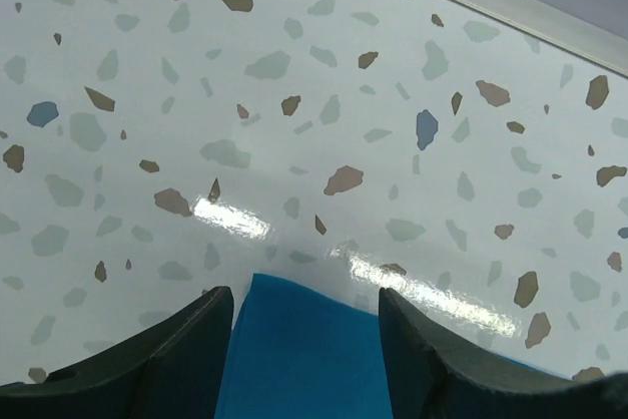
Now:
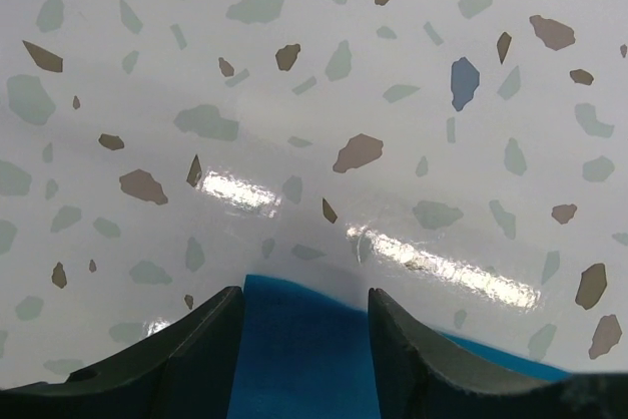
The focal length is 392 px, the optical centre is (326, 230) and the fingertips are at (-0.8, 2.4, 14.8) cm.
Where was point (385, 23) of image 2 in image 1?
[366, 82]
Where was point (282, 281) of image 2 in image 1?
[282, 279]
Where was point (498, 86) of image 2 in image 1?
[452, 132]
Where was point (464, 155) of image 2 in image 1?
[426, 184]
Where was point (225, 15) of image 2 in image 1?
[243, 72]
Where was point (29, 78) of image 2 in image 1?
[87, 115]
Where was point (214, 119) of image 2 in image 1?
[232, 151]
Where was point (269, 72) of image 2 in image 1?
[276, 116]
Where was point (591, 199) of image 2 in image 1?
[525, 221]
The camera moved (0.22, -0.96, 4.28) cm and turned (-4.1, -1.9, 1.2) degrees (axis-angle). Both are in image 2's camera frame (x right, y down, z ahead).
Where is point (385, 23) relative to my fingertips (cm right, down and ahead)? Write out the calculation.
In image 1: (366, 82)
Lens distortion: small
With the camera's turn undone = (366, 82) rotated by (4.1, 1.9, -1.2) degrees = (377, 47)
Parallax in y = 47 - 23 = 24 px
Pixels from centre = 47 - 230 = -183 px
Depth = (focal length * move down - pixels from centre * move ahead) / parallax = (392 * (-0.96) - (-183) * 4.28) / 24 = (-376.32 - (-783.24)) / 24 = 406.92 / 24 = 17.0 cm
Right of the camera = (x - centre x) * depth / focal length = (385 - 326) * 17.0 / 392 = 2.6 cm
Down from the camera = (y - centre y) * depth / focal length = (23 - 230) * 17.0 / 392 = -9.0 cm
From the fingertips = (right, down, depth) - fingertips = (2.6, -9.0, 17.0) - (-0.8, 2.4, 14.8) = (3.4, -11.4, 2.2) cm
Would closing now pinch that exact spot? no
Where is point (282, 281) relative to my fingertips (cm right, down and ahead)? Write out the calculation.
In image 1: (282, 279)
Lens distortion: small
With the camera's turn undone = (282, 279) rotated by (4.1, 1.9, -1.2) degrees = (296, 251)
Parallax in y = 251 - 281 = -30 px
Pixels from centre = 251 - 230 = 21 px
Depth = (focal length * move down - pixels from centre * move ahead) / parallax = (392 * (-0.96) - 21 * 4.28) / (-30) = (-376.32 - 89.88) / (-30) = -466.2 / (-30) = 15.5 cm
Right of the camera = (x - centre x) * depth / focal length = (282 - 326) * 15.5 / 392 = -1.7 cm
Down from the camera = (y - centre y) * depth / focal length = (281 - 230) * 15.5 / 392 = 2.0 cm
From the fingertips = (right, down, depth) - fingertips = (-1.7, 2.0, 15.5) - (-0.8, 2.4, 14.8) = (-0.9, -0.4, 0.7) cm
Would closing now pinch that exact spot? maybe
